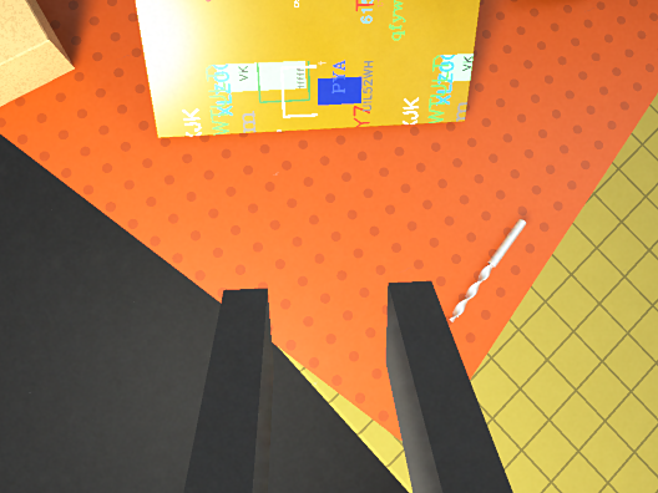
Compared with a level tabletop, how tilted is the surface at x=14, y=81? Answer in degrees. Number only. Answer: 90
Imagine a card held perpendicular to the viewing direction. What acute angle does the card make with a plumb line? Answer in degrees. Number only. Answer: 83
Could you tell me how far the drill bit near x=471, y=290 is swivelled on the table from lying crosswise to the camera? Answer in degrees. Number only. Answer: 52
